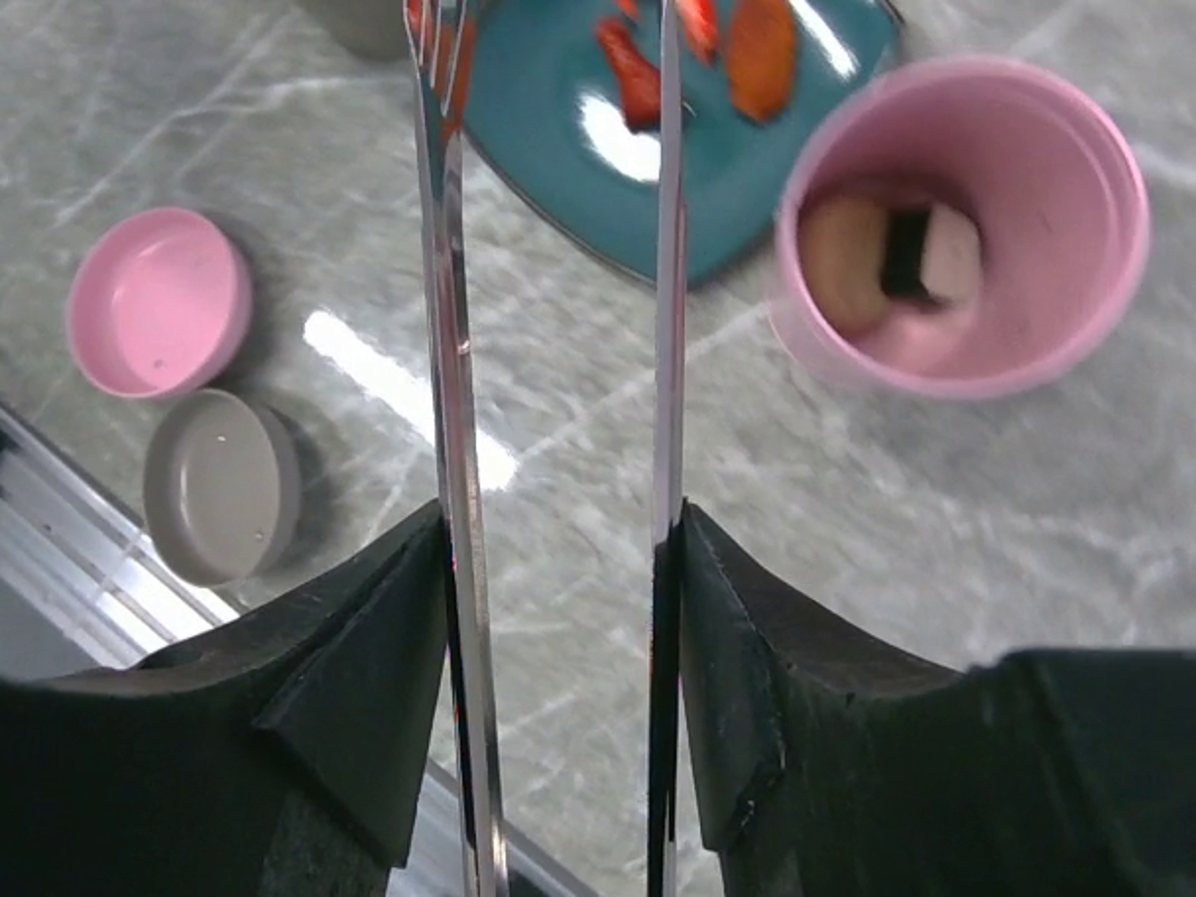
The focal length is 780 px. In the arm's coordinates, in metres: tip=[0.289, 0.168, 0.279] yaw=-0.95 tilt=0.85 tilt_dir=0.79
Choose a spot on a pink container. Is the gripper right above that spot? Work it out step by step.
Pink container: at (996, 138)
Spot straight below the gripper: (681, 436)
Offset right in the image ≈ 0.122 m
Offset up in the image ≈ 0.116 m
Image right, in the arm's axes = (cos(yaw), sin(yaw)) = (cos(-0.95), sin(-0.95)) = (0.582, -0.813)
Image up, in the arm's axes = (-sin(yaw), cos(yaw)) = (0.813, 0.582)
Move = offset right × image right + offset up × image up = 0.122 × (0.582, -0.813) + 0.116 × (0.813, 0.582) = (0.165, -0.032) m
New position = tip + move = (0.289, 0.168) + (0.165, -0.032) = (0.454, 0.136) m
Length of the move = √(0.165² + (-0.032)²) = 0.168 m
Lined up (within 0.02 m)? 0.168 ≥ 0.02, so no
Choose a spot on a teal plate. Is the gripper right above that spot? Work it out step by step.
Teal plate: at (545, 128)
Spot straight below the gripper: (681, 436)
Offset right in the image ≈ -0.069 m
Offset up in the image ≈ 0.160 m
Image right, in the arm's axes = (cos(yaw), sin(yaw)) = (cos(-0.95), sin(-0.95)) = (0.582, -0.813)
Image up, in the arm's axes = (-sin(yaw), cos(yaw)) = (0.813, 0.582)
Move = offset right × image right + offset up × image up = -0.069 × (0.582, -0.813) + 0.160 × (0.813, 0.582) = (0.090, 0.149) m
New position = tip + move = (0.289, 0.168) + (0.090, 0.149) = (0.379, 0.317) m
Length of the move = √(0.090² + 0.149²) = 0.174 m
Lined up (within 0.02 m)? 0.174 ≥ 0.02, so no
